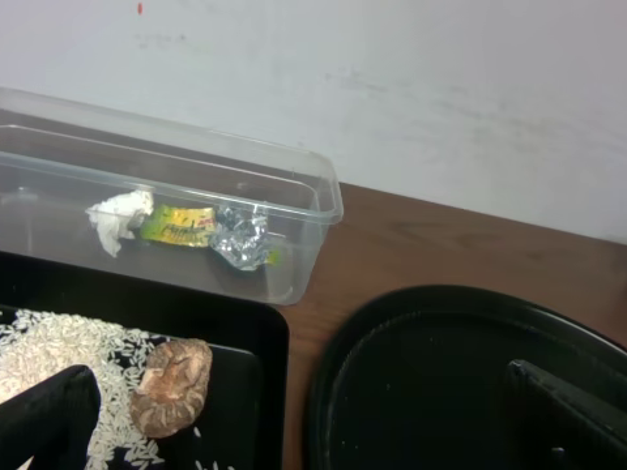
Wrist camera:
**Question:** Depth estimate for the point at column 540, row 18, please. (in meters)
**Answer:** That's 0.524 meters.

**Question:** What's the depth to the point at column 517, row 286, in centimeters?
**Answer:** I'd say 49.9 centimeters.

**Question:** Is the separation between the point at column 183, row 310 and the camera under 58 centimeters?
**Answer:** yes

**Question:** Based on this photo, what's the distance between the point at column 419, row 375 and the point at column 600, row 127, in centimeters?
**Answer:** Straight line: 48.4 centimeters.

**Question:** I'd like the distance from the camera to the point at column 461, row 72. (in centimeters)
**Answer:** 55.2 centimeters.

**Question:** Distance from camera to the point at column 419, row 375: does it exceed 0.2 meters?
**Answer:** yes

